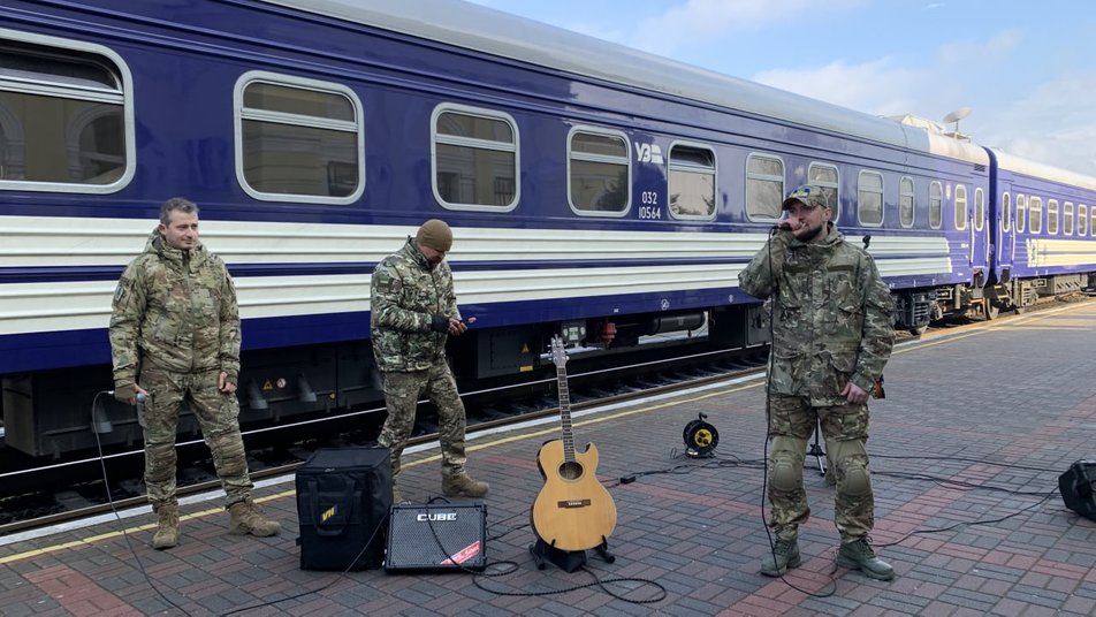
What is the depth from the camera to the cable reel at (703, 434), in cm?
600.0
